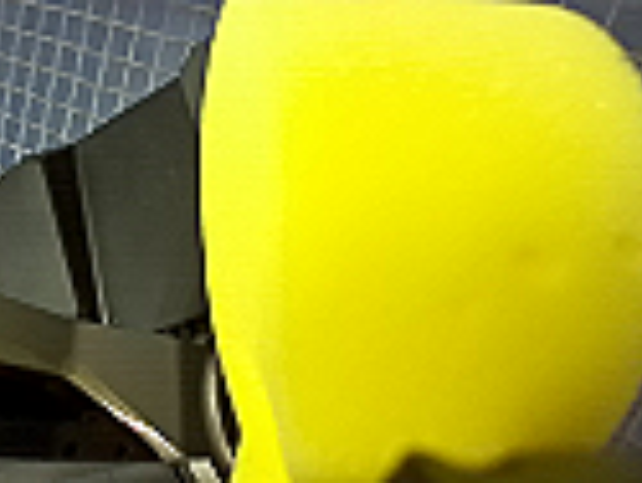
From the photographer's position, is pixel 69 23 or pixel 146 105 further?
pixel 69 23

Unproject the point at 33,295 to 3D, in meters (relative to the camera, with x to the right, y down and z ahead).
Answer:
(-0.310, 0.058, 0.453)

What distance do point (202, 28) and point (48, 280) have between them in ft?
1.469

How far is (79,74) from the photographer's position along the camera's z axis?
0.748 meters

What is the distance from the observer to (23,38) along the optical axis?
2.539 feet

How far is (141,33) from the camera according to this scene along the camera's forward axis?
27.83 inches

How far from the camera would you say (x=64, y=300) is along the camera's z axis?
1.435ft

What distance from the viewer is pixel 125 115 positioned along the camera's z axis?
0.472 meters

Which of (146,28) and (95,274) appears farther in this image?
(146,28)

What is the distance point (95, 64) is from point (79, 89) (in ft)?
0.179

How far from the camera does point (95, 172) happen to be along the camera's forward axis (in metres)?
0.480

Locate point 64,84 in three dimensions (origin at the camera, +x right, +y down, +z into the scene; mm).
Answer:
(-459, -281, 760)

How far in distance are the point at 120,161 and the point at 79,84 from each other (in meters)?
0.399

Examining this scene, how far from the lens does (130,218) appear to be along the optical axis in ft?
1.486

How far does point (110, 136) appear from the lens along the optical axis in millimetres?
477

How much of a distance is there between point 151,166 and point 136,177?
0.074 ft

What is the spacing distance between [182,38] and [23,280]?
44.1 cm

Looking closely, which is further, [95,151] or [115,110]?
[115,110]

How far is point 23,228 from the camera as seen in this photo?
1.505ft

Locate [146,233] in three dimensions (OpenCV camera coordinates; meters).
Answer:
(-0.179, -0.008, 0.444)

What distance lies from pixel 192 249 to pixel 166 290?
0.050 meters
